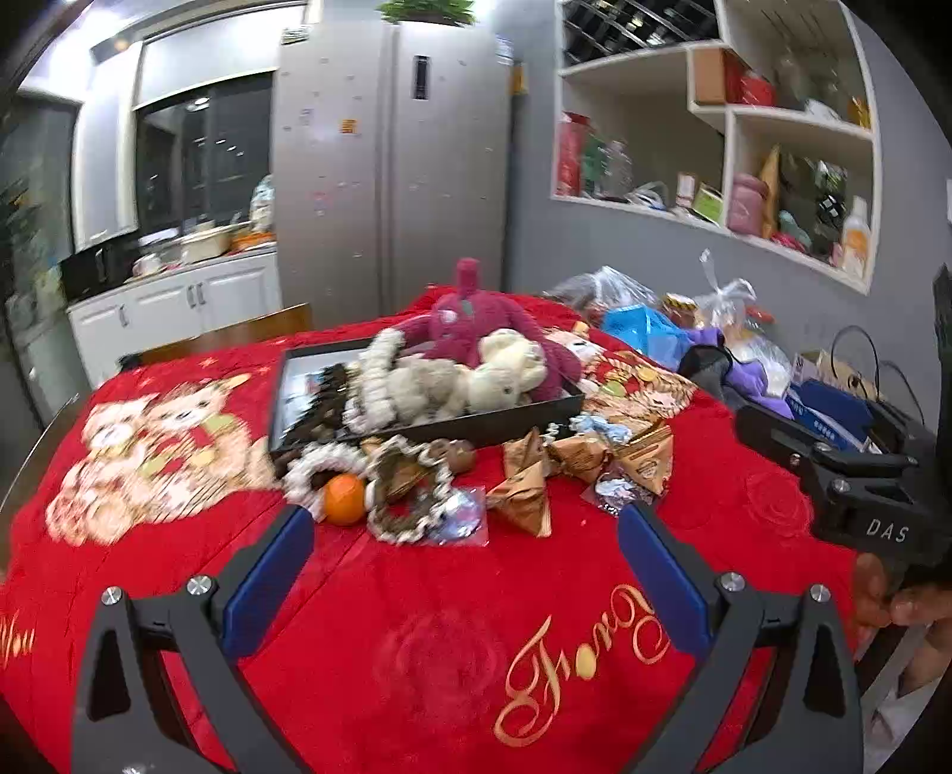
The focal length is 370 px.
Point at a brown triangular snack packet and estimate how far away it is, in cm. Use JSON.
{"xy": [520, 498], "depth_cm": 24.8}
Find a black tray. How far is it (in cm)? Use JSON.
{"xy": [491, 428], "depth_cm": 34.3}
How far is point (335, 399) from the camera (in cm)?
35.0
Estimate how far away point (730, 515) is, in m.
0.27
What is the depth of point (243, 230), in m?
1.49
